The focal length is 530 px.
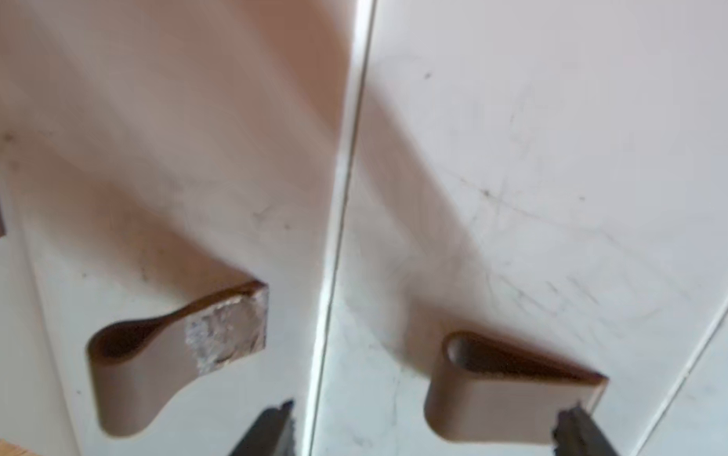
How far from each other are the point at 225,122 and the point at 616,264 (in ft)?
0.25

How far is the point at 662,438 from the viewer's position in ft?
0.39

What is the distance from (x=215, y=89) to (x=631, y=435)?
0.11 meters

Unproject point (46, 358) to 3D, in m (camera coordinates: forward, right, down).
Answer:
(0.178, -0.094, 0.034)

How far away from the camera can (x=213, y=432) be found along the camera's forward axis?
0.17 metres

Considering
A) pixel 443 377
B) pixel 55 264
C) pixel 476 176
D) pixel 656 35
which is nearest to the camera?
pixel 656 35

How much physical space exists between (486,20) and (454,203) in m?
0.03

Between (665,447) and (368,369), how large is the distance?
2.70 inches

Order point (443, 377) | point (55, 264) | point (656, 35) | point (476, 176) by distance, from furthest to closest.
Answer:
1. point (55, 264)
2. point (443, 377)
3. point (476, 176)
4. point (656, 35)

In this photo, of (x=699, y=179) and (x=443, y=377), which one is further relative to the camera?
(x=443, y=377)

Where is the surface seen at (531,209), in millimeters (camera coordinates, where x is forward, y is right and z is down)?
(93, 31, -3)

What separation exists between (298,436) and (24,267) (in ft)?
0.28

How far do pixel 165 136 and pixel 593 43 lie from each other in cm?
8.2

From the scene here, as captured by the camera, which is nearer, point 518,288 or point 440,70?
point 440,70

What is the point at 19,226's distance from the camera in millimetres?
142

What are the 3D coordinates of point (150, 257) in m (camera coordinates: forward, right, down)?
(0.132, -0.049, 0.005)

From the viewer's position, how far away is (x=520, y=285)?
105mm

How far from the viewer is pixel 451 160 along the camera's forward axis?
3.61 inches

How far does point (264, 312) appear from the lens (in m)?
0.13

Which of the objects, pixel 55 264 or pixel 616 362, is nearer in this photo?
pixel 616 362

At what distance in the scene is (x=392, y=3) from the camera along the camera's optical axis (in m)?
0.08

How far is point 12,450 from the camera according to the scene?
0.958ft

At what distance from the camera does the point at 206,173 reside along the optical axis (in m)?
0.11
